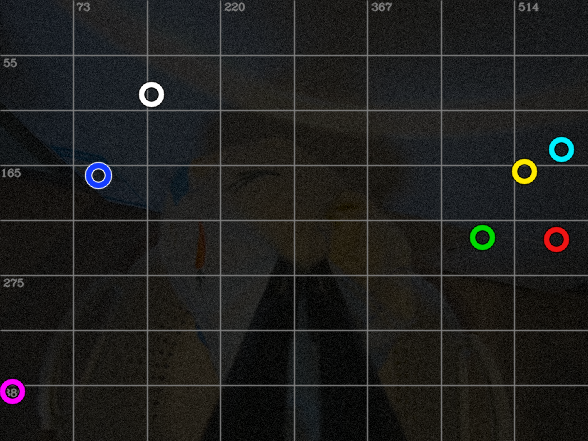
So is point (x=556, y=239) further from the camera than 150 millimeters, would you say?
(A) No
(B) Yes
(B) Yes
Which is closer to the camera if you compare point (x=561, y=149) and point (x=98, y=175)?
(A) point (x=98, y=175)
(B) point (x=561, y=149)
(B) point (x=561, y=149)
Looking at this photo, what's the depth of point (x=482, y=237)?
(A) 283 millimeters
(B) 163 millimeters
(A) 283 millimeters
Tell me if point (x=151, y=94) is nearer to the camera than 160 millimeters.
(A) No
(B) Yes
(A) No
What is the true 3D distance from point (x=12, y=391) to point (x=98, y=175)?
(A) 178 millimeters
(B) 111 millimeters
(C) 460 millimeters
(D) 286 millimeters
(D) 286 millimeters
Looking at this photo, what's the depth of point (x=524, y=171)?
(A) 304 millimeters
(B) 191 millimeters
(B) 191 millimeters
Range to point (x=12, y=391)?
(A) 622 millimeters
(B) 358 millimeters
(B) 358 millimeters
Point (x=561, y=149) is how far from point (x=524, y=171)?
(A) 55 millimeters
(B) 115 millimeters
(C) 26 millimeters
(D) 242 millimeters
(C) 26 millimeters
